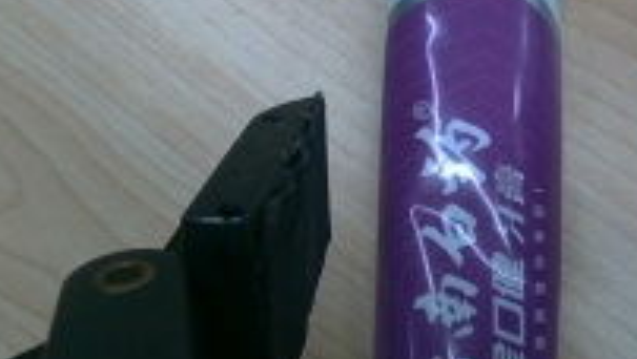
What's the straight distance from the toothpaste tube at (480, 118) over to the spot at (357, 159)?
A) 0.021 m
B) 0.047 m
B
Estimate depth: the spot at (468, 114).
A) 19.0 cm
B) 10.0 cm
B
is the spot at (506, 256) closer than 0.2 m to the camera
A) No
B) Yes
B
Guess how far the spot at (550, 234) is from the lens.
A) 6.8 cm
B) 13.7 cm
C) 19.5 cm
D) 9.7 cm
D
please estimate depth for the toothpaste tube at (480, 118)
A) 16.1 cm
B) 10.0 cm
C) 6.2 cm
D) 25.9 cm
B
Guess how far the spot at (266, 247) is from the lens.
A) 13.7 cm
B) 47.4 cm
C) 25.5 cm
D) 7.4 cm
D
